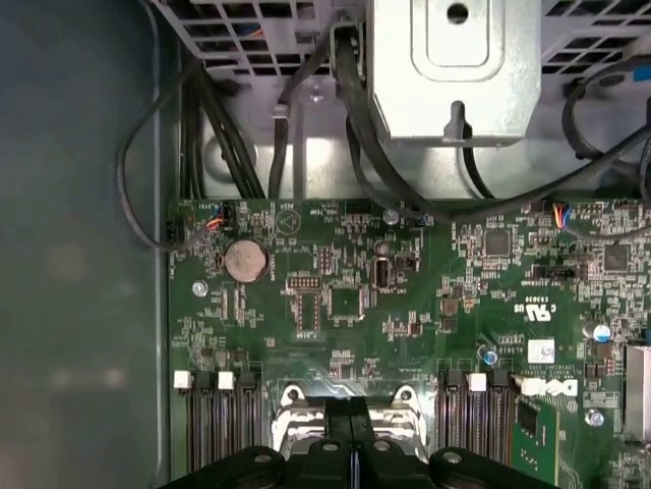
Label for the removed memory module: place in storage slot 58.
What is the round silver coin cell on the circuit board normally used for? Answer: It normally keeps the clock and basic settings powered when the machine is switched off.
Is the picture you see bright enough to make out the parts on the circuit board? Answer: Yes, the board is well lit and its parts are easy to make out.
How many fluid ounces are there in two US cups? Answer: 16 fluid ounces
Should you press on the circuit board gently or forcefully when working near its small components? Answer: Gently
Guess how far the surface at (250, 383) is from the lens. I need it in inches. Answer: around 7.2 in
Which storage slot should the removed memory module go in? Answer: It should go in storage slot 58.
